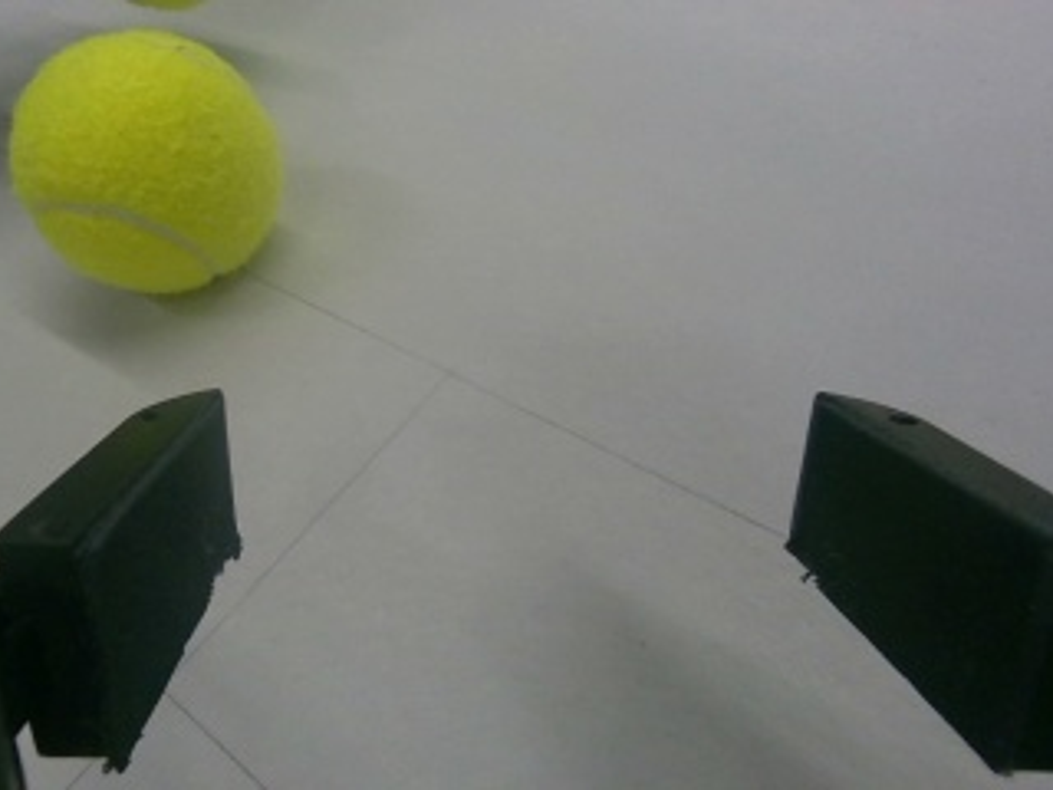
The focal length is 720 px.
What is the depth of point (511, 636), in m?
0.135
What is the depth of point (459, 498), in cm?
15.6
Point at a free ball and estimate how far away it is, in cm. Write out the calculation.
Location: (146, 159)
Edges: (41, 226), (256, 92)
Apparent size = √((256 - 41)² + (226 - 92)²) = 253 px
True size ≈ 6.3 cm
Distance from the camera = focal length · true size / apparent size = 720 · 6.3 / 253 = 17.9 cm
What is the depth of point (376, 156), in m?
0.243
